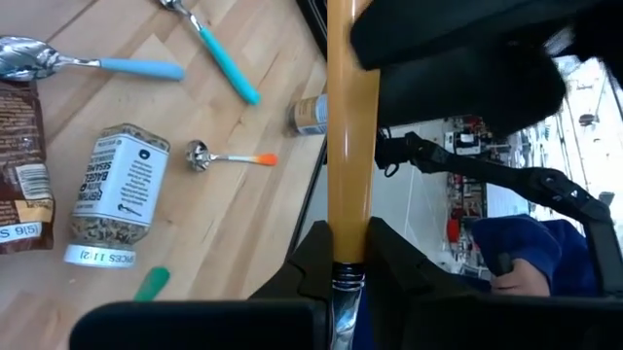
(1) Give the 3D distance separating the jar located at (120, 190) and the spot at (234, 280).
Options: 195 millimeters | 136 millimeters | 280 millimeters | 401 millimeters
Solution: 195 millimeters
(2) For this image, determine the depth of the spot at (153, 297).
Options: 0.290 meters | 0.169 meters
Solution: 0.290 meters
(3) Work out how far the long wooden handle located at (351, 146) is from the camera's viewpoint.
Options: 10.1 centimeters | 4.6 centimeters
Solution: 10.1 centimeters
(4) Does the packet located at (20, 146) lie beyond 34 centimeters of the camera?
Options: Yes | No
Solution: No
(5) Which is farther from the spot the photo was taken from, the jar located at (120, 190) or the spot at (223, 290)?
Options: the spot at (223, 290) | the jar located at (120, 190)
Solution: the spot at (223, 290)
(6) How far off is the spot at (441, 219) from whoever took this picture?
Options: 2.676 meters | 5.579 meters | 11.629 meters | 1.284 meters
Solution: 5.579 meters
